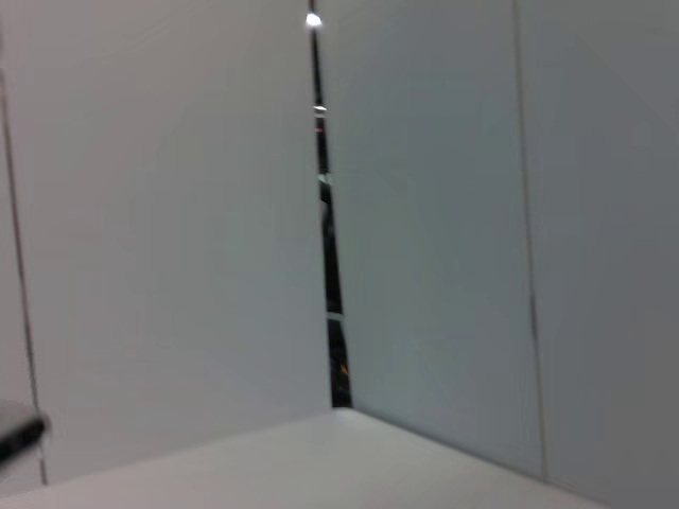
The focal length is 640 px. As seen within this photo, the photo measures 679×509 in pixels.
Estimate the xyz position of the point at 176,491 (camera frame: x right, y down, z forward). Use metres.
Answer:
(-0.185, 0.257, 0.707)

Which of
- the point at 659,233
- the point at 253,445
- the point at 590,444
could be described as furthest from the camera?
the point at 253,445

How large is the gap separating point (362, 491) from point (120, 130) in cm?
49.9

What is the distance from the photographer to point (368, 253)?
0.891 meters

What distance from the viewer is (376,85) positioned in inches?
32.48

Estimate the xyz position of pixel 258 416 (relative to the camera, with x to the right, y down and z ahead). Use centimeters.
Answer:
(-12.5, 22.7, 91.3)

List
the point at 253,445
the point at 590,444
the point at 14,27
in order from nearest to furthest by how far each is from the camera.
the point at 590,444 → the point at 14,27 → the point at 253,445

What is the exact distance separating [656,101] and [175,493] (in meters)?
0.604

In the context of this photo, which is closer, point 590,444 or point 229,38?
point 590,444

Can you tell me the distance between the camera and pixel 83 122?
0.750 m

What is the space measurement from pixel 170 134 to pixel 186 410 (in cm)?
35.9

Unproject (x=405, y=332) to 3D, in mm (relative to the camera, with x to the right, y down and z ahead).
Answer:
(77, 100, 838)

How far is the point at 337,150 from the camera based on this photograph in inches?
36.49

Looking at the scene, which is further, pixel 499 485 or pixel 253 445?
pixel 253 445

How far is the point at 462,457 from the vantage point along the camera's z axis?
749 millimetres

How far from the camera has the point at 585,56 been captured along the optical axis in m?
0.559

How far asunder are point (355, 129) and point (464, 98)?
22.0 cm

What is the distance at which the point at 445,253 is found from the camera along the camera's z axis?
2.458 feet

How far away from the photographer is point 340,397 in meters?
1.006

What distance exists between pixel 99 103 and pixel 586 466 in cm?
65.5

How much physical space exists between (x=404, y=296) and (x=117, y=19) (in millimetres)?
483

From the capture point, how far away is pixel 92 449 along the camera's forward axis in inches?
30.84

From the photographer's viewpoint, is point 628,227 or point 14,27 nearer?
point 628,227
